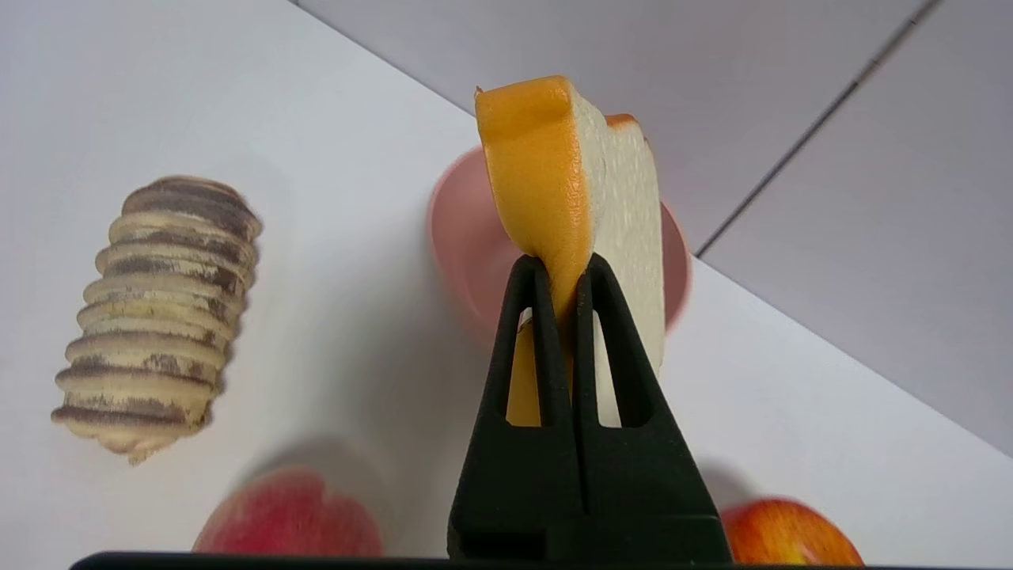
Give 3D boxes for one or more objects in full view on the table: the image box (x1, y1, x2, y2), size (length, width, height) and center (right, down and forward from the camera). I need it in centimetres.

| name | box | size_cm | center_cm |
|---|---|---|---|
| brown striped bread roll | [51, 176, 261, 464] | [13.8, 6.6, 5.7] | [-17.2, 1.5, 26.4] |

